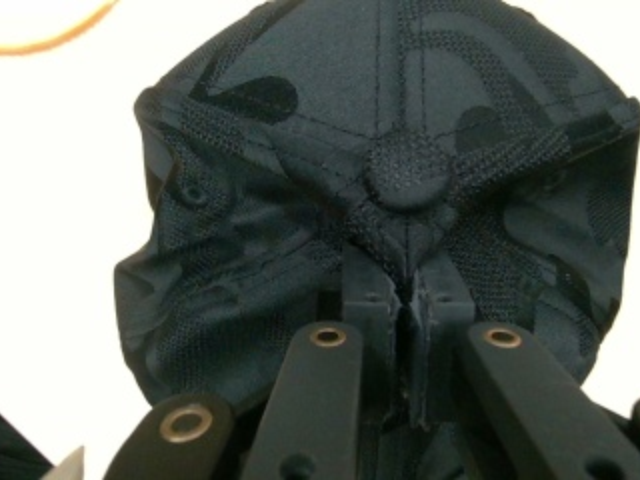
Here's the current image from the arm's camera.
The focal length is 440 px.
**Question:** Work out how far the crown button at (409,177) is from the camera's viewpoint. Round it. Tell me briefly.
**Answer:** The distance between the lens and the crown button at (409,177) is 9 cm.

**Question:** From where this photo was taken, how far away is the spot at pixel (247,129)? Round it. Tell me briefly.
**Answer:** The depth of the spot at pixel (247,129) is 10 cm.

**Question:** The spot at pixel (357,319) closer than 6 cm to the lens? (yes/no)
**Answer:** No.

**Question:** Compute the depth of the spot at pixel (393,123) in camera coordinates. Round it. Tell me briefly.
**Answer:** In camera coordinates, the spot at pixel (393,123) has a depth of 10 cm.

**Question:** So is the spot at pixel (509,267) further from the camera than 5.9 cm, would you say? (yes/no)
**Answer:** Yes.

